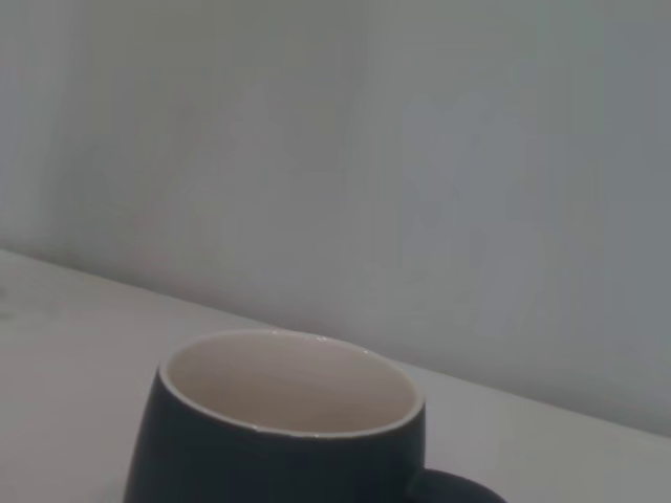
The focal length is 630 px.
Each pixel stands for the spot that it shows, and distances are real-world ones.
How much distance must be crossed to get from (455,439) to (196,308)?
0.821 feet

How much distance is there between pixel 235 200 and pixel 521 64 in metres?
0.245

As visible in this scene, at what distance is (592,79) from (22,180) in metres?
0.484

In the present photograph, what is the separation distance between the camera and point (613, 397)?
0.479 metres

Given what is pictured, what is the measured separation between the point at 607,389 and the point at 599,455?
0.069 metres

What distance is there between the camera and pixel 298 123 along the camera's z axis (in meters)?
0.498

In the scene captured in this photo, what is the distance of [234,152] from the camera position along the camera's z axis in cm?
51.8

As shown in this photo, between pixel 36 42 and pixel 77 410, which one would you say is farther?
pixel 36 42

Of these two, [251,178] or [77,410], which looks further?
[251,178]

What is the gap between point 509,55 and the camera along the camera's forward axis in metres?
0.445

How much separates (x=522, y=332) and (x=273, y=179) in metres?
0.230

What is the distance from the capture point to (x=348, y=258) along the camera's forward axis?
0.512 meters

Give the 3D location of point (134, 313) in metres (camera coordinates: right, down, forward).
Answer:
(-0.167, 0.049, 0.513)

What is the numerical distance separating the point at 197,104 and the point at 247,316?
182 millimetres

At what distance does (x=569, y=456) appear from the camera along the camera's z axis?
418 mm

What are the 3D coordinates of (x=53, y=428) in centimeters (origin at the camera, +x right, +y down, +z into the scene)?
(-15.7, 9.6, 34.9)

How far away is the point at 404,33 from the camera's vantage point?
0.461 m

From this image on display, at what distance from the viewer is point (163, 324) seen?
50.2 centimetres

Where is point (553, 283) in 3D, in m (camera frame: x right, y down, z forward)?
(0.156, 0.023, 0.473)

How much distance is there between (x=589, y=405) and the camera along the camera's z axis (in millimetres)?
487
